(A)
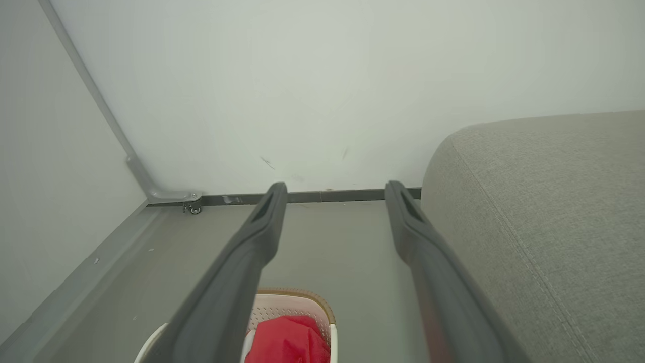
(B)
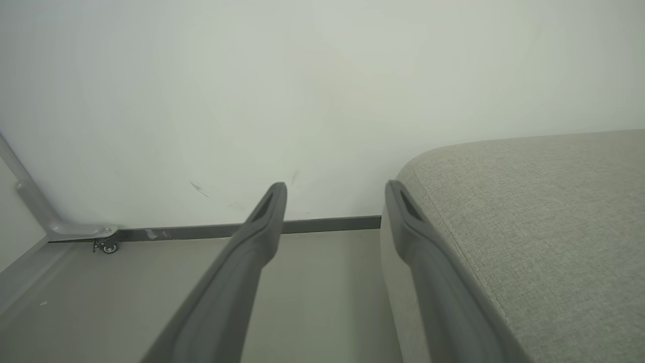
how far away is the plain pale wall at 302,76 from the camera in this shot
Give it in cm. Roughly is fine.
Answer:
Around 53 cm.
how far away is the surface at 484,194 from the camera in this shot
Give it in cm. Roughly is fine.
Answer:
The surface at 484,194 sits about 27 cm away.
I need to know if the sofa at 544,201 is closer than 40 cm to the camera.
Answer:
Yes.
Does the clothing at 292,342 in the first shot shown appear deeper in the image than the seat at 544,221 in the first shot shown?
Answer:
Yes.
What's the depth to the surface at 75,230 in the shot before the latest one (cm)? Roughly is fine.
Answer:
71 cm, roughly.
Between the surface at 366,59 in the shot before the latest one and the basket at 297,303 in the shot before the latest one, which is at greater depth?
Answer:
The surface at 366,59 in the shot before the latest one lies farther out.
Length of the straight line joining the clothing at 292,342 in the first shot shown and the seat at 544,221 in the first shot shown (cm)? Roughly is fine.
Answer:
Best guess: 40 cm.
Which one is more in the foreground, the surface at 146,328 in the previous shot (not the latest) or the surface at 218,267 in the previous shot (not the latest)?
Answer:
That's the surface at 218,267 in the previous shot (not the latest).
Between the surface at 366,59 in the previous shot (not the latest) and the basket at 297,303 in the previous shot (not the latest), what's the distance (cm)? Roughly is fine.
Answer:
Roughly 60 cm.
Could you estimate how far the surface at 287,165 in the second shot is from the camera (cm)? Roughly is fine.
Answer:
Approximately 65 cm.
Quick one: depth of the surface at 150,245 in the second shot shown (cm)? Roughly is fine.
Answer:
Maybe 79 cm.
